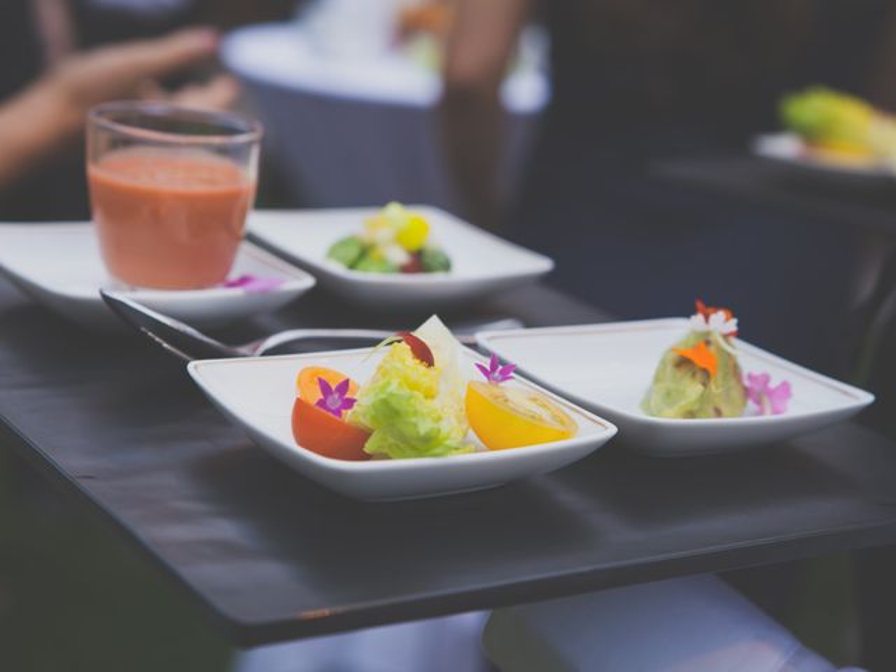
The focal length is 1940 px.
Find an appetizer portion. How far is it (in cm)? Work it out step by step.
Position in the image: (422, 406)
Opposite edges: (293, 406), (559, 406)
Size in the image = 559 - 293 = 266 px
Real size: about 7.9 cm
Depth = focal length * real size / size in the image = 1940 * 7.9 / 266 = 57.6 cm
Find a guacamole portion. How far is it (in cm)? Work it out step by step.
Position in the image: (696, 381)
Opposite edges: (641, 402), (739, 368)
Size in the image = sqrt((739 - 641)^2 + (402 - 368)^2) = 104 px
Real size: about 3.5 cm
Depth = focal length * real size / size in the image = 1940 * 3.5 / 104 = 65.3 cm
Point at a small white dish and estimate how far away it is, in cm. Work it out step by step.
Position in the image: (377, 479)
Opposite edges: (188, 370), (587, 454)
Size in the image = sqrt((587 - 188)^2 + (454 - 370)^2) = 408 px
Real size: about 12.0 cm
Depth = focal length * real size / size in the image = 1940 * 12.0 / 408 = 57.1 cm
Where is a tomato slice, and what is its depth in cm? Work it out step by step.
Position in the image: (514, 416)
Opposite edges: (466, 405), (577, 430)
Size in the image = sqrt((577 - 466)^2 + (430 - 405)^2) = 114 px
Real size: about 3.4 cm
Depth = focal length * real size / size in the image = 1940 * 3.4 / 114 = 57.9 cm
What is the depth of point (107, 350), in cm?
67.9
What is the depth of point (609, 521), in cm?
57.1
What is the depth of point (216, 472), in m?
0.58
